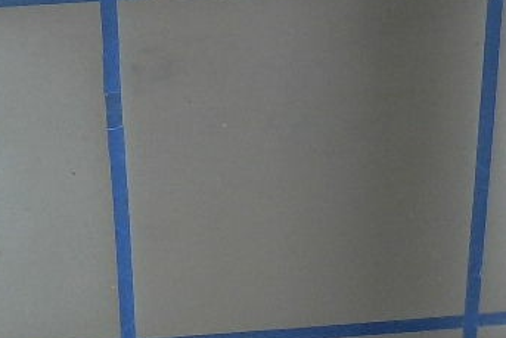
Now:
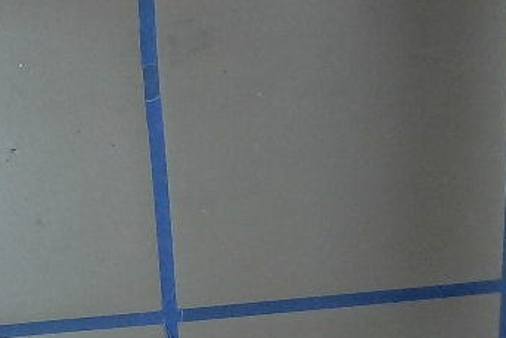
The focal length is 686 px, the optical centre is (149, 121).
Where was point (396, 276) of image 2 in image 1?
[358, 311]
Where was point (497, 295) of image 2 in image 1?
[460, 331]
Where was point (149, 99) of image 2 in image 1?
[111, 128]
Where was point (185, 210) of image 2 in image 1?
[146, 240]
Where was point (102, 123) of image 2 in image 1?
[63, 150]
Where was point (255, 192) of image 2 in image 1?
[218, 224]
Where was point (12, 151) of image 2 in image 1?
out of view
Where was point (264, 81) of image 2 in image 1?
[229, 113]
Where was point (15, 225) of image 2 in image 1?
out of view
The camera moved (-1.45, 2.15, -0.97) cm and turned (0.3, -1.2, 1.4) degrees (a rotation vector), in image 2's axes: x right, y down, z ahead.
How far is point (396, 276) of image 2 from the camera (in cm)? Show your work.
Match in image 1: (358, 311)
Lens distortion: small
With the camera's turn undone = (358, 311) rotated by (-0.3, 1.2, -1.4) degrees = (379, 311)
Disparity in y = 311 - 276 = 35 px
Pixels from centre = 311 - 121 = 190 px
Depth = (focal length · move down - pixels from centre · move ahead) / disparity = (686 · 2.15 - 190 · (-0.97)) / 35 = (1474.9 - (-184.3)) / 35 = 1659.2 / 35 = 47.4 cm
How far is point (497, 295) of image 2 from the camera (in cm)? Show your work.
Match in image 1: (460, 331)
Lens distortion: small
With the camera's turn undone = (460, 331) rotated by (-0.3, 1.2, -1.4) degrees = (483, 329)
Disparity in y = 329 - 295 = 34 px
Pixels from centre = 329 - 121 = 208 px
Depth = (focal length · move down - pixels from centre · move ahead) / disparity = (686 · 2.15 - 208 · (-0.97)) / 34 = (1474.9 - (-201.76)) / 34 = 1676.66 / 34 = 49.3 cm
